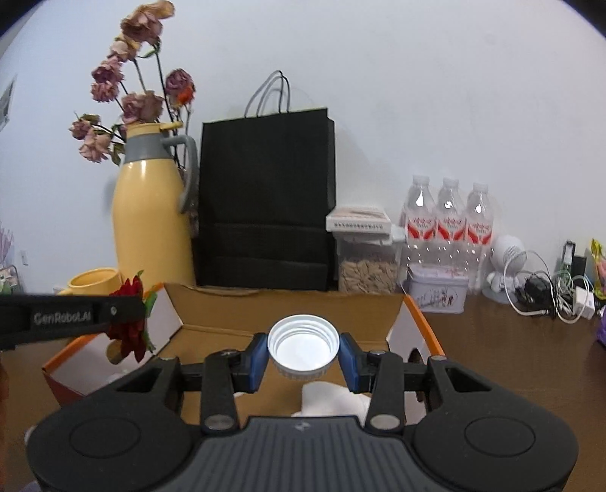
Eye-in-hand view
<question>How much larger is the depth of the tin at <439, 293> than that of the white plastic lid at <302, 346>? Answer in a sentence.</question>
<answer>Taking the white plastic lid at <302, 346> as the reference, the tin at <439, 293> is farther away by 28.3 centimetres.</answer>
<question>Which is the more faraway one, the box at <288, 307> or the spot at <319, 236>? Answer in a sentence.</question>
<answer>Given the box at <288, 307> and the spot at <319, 236>, the farther one from the lens is the spot at <319, 236>.</answer>
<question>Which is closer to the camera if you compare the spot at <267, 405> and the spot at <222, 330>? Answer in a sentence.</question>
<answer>Of the spot at <267, 405> and the spot at <222, 330>, the one in front from the camera's view is the spot at <267, 405>.</answer>
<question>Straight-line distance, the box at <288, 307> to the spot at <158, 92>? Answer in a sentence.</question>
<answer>The box at <288, 307> and the spot at <158, 92> are 65.8 centimetres apart.</answer>
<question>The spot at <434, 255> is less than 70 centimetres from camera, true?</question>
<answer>Yes.</answer>
